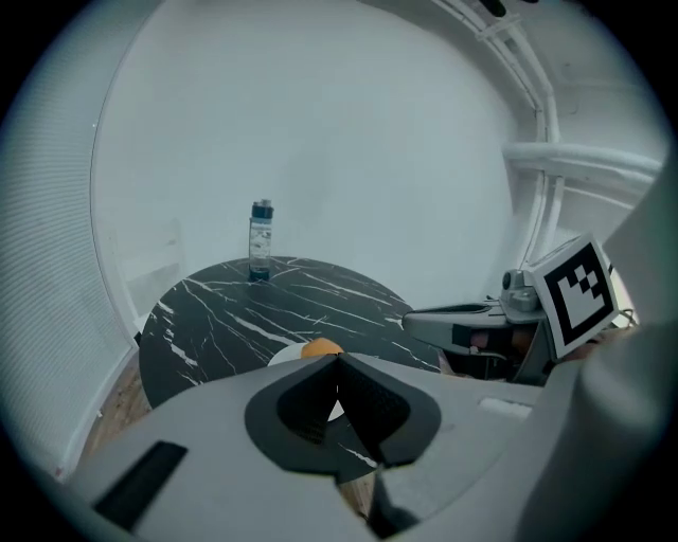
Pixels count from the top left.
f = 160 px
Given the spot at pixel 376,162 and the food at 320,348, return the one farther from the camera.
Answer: spot at pixel 376,162
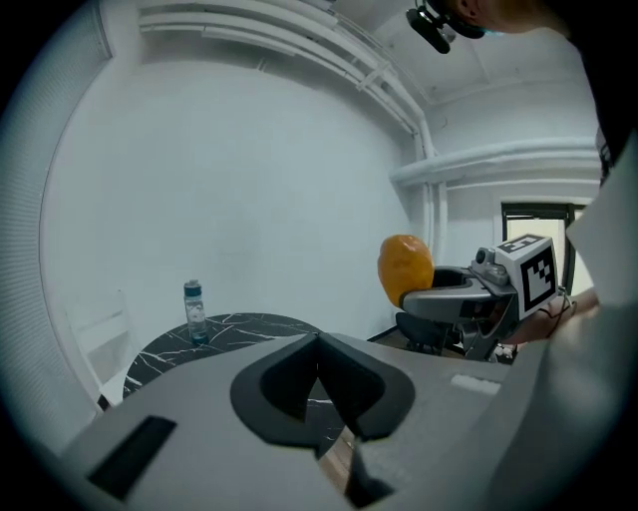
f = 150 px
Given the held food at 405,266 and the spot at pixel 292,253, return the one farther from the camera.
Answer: spot at pixel 292,253
